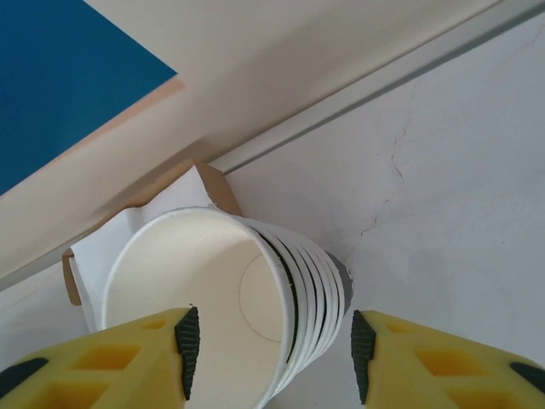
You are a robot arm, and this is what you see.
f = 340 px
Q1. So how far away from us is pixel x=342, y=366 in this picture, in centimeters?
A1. ~29.9 centimeters

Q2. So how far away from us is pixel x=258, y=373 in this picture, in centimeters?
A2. ~17.8 centimeters

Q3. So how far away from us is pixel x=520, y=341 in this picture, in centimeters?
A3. ~25.1 centimeters

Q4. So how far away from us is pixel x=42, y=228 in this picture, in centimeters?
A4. ~43.0 centimeters

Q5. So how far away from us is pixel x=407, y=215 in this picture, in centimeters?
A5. ~29.8 centimeters

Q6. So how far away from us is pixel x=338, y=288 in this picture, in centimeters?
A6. ~20.9 centimeters

